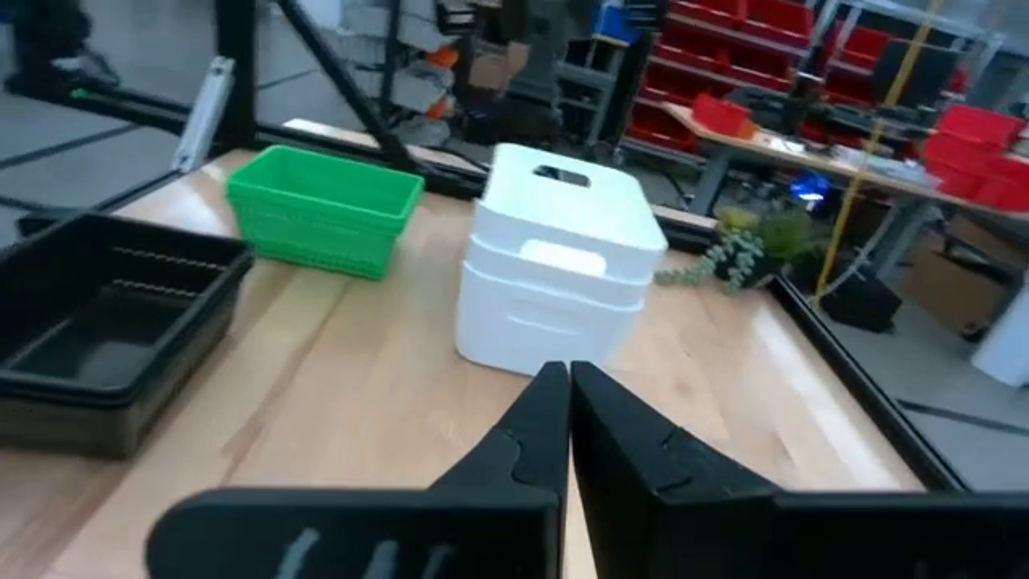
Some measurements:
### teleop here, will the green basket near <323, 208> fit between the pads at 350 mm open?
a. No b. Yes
b

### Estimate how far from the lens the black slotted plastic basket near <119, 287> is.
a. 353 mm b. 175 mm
a

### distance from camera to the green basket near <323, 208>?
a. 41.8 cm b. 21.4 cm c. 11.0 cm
a

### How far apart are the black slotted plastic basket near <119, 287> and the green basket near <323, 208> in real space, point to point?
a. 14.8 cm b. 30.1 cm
a

